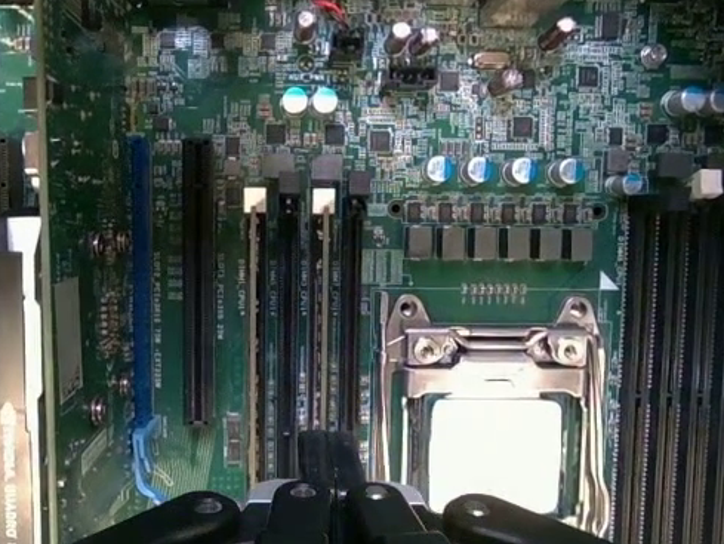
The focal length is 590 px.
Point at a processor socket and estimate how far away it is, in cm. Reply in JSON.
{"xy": [493, 427], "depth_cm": 18.6}
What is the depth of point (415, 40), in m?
0.176
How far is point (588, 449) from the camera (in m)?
0.191
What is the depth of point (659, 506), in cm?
19.4
